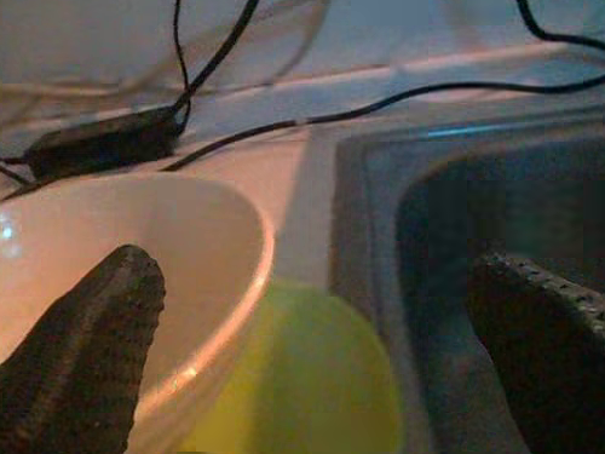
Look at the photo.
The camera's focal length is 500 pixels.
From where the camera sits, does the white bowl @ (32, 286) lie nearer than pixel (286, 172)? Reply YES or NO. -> YES
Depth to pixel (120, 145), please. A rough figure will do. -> around 42 cm
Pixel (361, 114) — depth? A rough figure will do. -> around 44 cm
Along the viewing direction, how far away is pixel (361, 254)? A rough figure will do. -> around 27 cm
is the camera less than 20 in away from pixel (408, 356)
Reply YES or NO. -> YES
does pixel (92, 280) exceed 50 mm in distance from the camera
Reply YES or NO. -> YES
